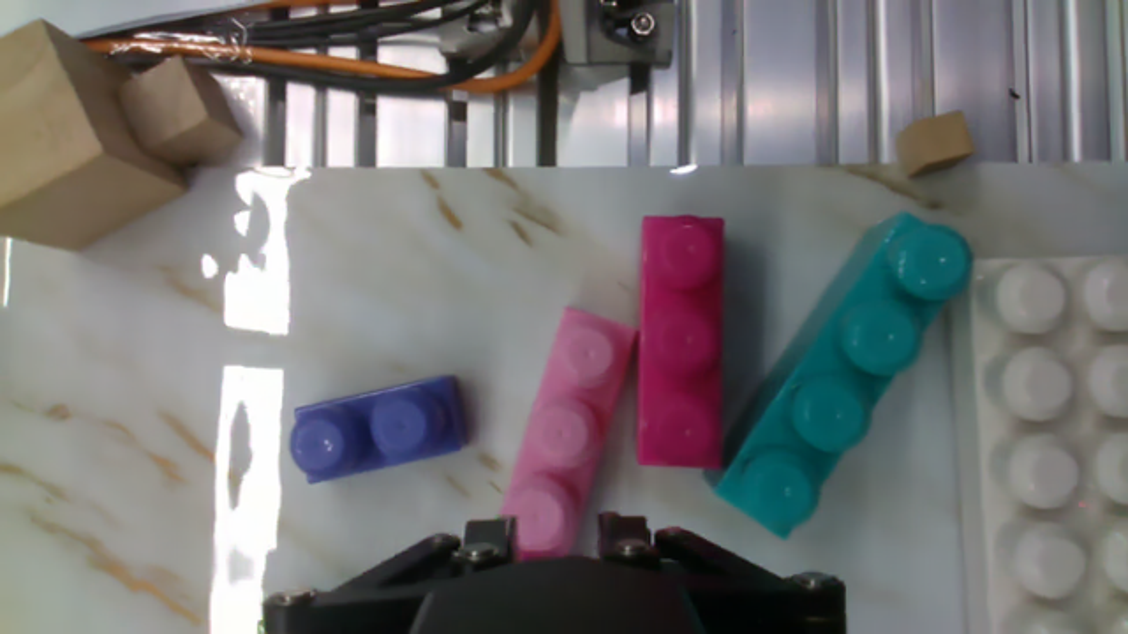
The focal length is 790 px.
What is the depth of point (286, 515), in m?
0.337
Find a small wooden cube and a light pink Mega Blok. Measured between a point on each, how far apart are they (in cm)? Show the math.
Small wooden cube: at (935, 141), depth ≈ 31.5 cm
Light pink Mega Blok: at (589, 358), depth ≈ 29.7 cm
Offset in the image plane ≈ 16.1 cm
Depth offset = 31.5 − 29.7 = 1.8 cm
Distance = √(offset in the image plane² + depth offset²) = √(16.1² + 1.8²) = 16.2 cm
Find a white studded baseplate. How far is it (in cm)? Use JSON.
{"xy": [1040, 319], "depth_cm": 28.5}
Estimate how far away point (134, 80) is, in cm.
32.1
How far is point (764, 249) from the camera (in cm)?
33.5
